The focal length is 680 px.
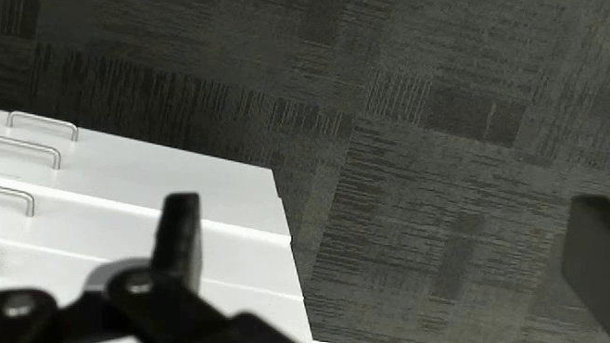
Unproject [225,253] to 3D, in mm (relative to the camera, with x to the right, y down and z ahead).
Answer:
(-101, 104, 859)

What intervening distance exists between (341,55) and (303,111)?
127 mm

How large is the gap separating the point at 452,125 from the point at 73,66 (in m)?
0.721

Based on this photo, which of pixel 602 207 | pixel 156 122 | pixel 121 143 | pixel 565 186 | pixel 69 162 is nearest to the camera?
pixel 602 207

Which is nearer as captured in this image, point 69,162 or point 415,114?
point 69,162

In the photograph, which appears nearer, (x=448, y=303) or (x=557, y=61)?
(x=557, y=61)

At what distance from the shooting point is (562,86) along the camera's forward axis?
4.383ft

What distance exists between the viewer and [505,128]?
53.18 inches

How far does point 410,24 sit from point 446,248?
46.6 centimetres

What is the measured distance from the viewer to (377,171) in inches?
52.99

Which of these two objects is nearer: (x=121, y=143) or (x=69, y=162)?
(x=69, y=162)

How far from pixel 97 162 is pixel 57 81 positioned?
269 mm

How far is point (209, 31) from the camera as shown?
1.209 metres

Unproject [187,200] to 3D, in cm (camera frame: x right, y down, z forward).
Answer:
(-2.6, 0.6, 14.6)

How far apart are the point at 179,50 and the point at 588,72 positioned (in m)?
0.775

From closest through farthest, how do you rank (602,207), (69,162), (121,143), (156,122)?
(602,207)
(69,162)
(121,143)
(156,122)

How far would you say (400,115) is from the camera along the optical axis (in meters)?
1.314

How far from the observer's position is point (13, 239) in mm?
745

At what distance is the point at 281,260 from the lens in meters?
0.878

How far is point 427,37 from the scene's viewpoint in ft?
4.166

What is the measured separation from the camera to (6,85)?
118.9cm

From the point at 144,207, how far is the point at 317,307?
0.605m

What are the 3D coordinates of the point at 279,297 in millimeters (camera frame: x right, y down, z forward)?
(-31, 145, 791)
